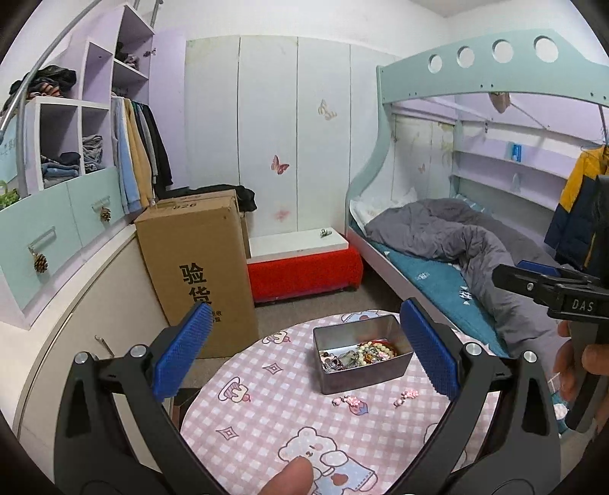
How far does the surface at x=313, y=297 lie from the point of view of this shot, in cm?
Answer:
Approximately 162.0 cm.
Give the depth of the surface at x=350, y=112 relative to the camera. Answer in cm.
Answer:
Looks like 151.6 cm.
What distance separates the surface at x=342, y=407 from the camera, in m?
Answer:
0.280 m, roughly.
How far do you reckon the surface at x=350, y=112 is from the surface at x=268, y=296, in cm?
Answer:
Straight line: 140.1 cm.
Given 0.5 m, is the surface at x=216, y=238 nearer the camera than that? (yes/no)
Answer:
No.
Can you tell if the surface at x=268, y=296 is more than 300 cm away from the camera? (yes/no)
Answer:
No.
